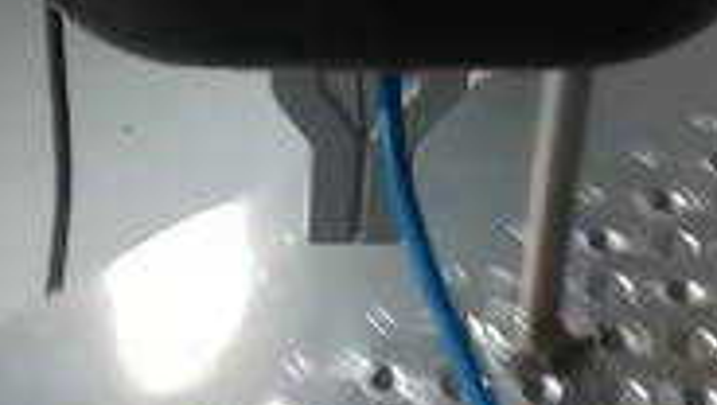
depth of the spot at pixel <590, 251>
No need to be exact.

25 cm

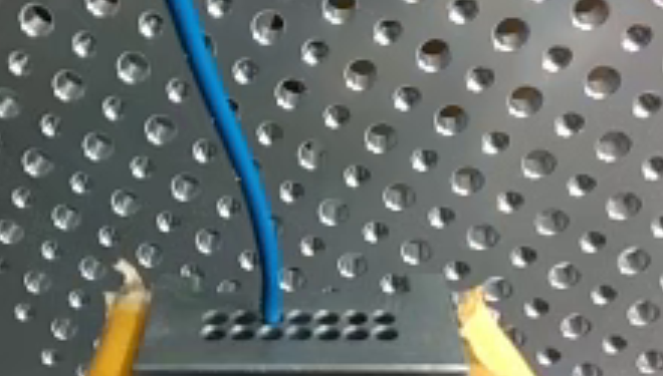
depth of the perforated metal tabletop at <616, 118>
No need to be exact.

25 cm

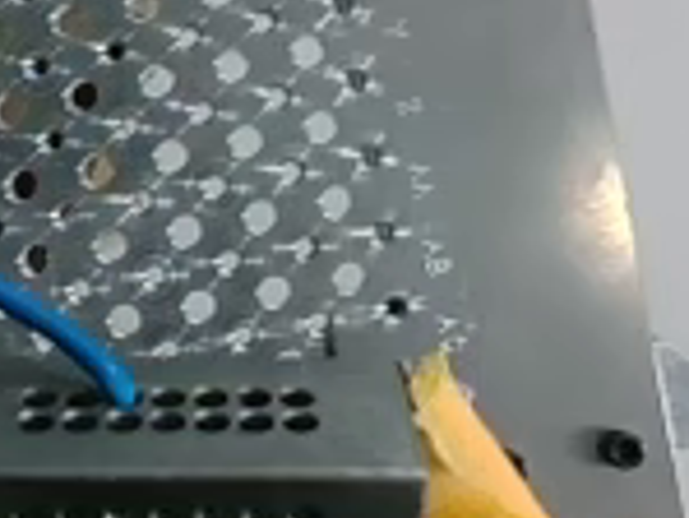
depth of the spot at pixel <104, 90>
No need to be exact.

36 cm

